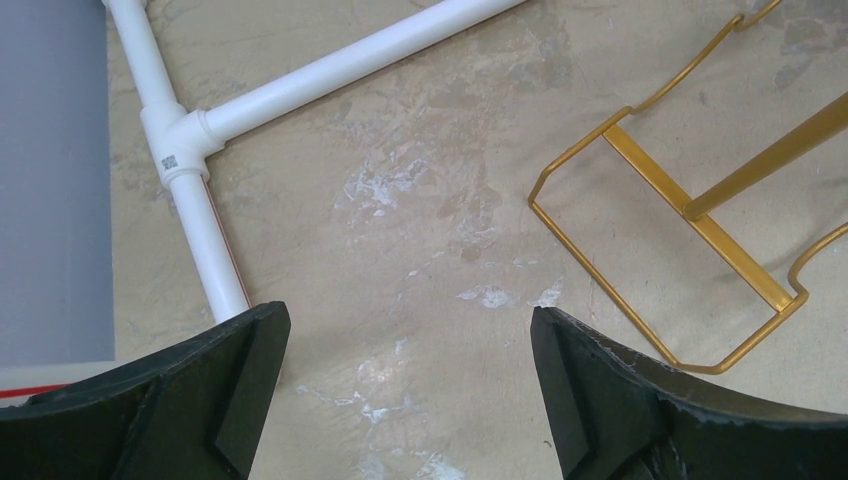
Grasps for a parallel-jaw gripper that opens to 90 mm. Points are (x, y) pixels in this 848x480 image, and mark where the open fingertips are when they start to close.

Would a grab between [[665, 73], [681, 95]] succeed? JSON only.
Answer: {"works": true}

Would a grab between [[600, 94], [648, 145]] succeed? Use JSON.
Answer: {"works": false, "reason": "slips"}

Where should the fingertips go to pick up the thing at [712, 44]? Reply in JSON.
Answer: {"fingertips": [[659, 73], [687, 97]]}

